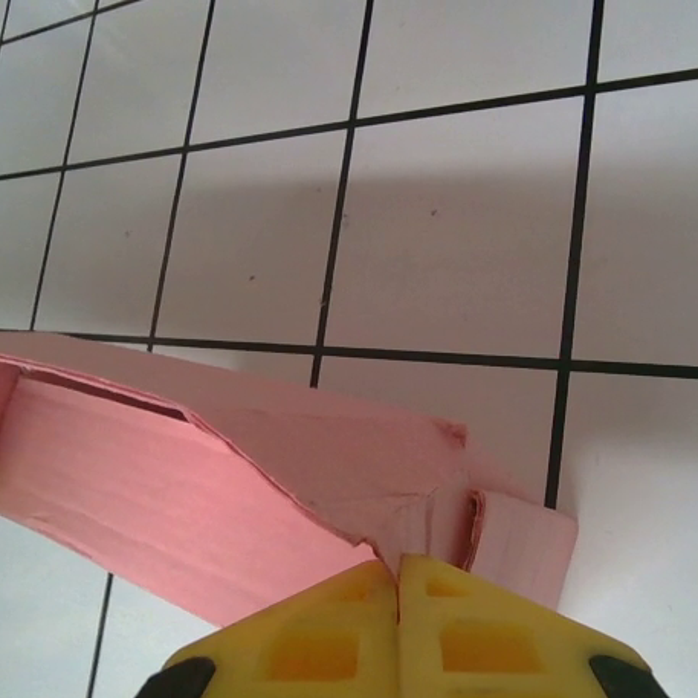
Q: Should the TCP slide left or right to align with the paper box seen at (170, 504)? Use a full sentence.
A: To grasp the paper box seen at (170, 504), the jaws have to slide left.
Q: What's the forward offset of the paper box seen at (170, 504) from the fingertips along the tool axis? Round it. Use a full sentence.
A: Along the gripper's pointing direction, the paper box seen at (170, 504) lies ahead of the fingertips by 5 centimetres.
